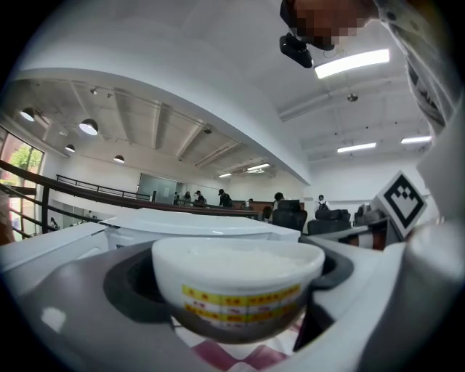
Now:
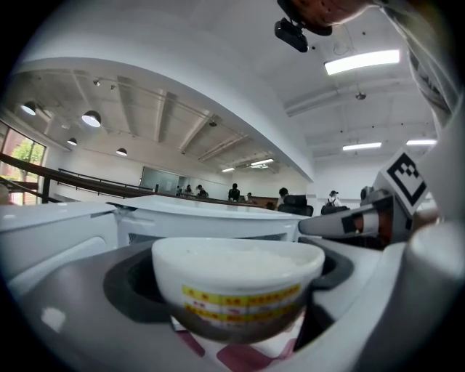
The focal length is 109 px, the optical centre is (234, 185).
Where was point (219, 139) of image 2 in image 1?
[215, 146]
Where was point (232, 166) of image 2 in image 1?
[229, 171]
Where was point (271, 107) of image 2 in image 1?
[264, 113]
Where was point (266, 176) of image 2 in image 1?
[263, 180]
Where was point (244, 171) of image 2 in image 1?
[241, 176]
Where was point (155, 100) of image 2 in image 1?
[151, 108]
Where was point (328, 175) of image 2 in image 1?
[324, 177]
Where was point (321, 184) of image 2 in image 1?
[317, 187]
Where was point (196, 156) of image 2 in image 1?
[193, 162]
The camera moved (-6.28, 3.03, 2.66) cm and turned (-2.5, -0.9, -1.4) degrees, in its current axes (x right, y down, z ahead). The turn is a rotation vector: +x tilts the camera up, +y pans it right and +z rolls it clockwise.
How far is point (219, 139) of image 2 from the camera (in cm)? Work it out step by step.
Match in image 1: (215, 146)
Lens distortion: small
Corrected for the turn = (215, 146) rotated by (2.5, 0.9, 1.4) degrees = (217, 140)
Disparity in x = 217 − 219 = -2 px, too small to triangulate
Estimated depth ≈ 433.6 cm
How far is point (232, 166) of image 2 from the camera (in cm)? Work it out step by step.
Match in image 1: (229, 171)
Lens distortion: small
Corrected for the turn = (229, 171) rotated by (2.5, 0.9, 1.4) degrees = (231, 166)
Disparity in x = 231 − 232 = -1 px, too small to triangulate
Estimated depth ≈ 551.8 cm
